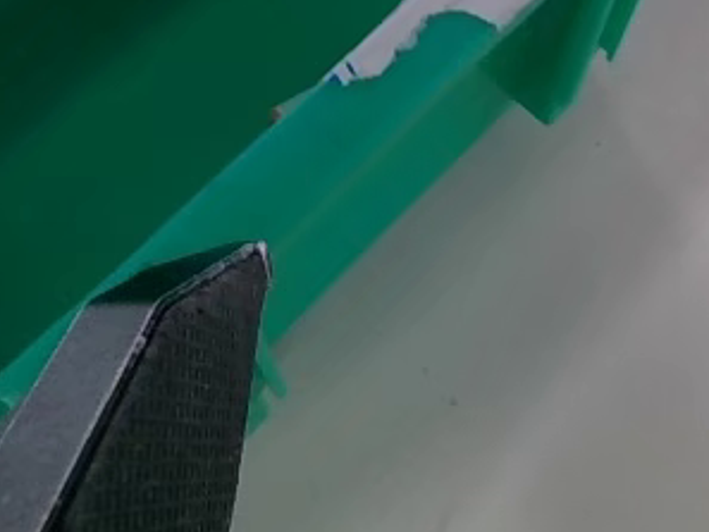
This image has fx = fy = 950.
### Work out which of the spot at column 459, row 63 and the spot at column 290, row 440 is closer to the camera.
The spot at column 459, row 63 is nearer.

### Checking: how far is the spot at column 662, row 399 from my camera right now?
I'd say 0.178 m.

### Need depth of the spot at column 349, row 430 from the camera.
0.177 m from the camera.

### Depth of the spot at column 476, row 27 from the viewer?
It's 0.130 m away.

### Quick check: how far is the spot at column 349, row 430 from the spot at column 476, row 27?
About 0.082 m.

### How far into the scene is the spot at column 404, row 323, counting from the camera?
About 0.184 m.

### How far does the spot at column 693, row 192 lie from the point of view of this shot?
0.193 m or so.

